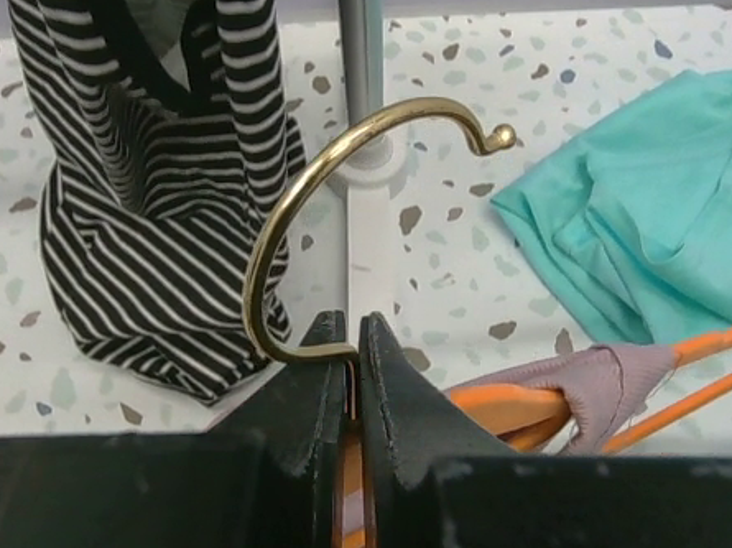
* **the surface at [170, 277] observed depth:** 35.9 cm
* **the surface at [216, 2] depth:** 19.4 cm
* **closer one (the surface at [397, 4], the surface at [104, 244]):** the surface at [104, 244]
